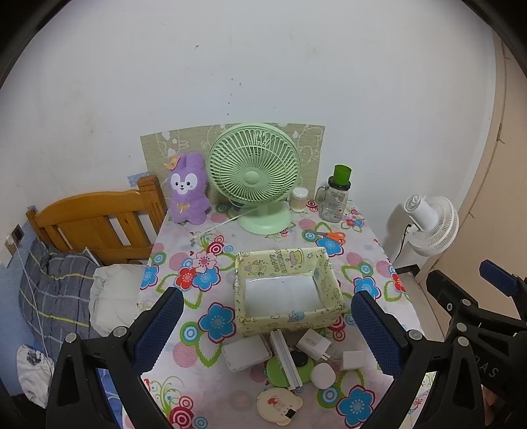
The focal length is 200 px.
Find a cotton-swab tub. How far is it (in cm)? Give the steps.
Pixel: (299, 200)
Edges: (297, 212), (300, 187)
Apparent size = √((300 − 297)² + (212 − 187)²) = 25 px
Actual size ≈ 8.8 cm
Depth = focal length × actual size / apparent size = 200 × 8.8 / 25 = 70.4 cm
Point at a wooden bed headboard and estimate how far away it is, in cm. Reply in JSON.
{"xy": [96, 218], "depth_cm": 63.5}
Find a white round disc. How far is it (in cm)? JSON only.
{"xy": [323, 376], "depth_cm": 29.6}
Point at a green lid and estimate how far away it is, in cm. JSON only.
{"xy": [342, 175], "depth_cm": 54.3}
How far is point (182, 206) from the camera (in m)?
0.585
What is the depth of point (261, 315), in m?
0.409
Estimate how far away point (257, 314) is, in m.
0.411
